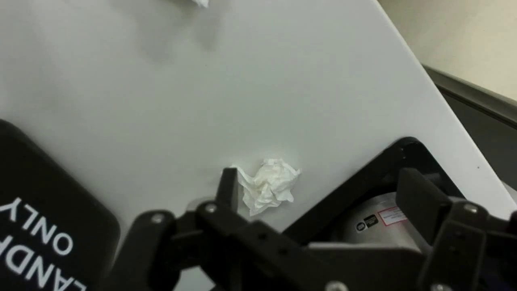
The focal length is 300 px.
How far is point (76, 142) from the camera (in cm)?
28.1
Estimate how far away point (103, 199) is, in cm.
31.5
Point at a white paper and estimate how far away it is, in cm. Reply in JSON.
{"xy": [268, 186], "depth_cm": 29.5}
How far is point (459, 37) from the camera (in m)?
1.14
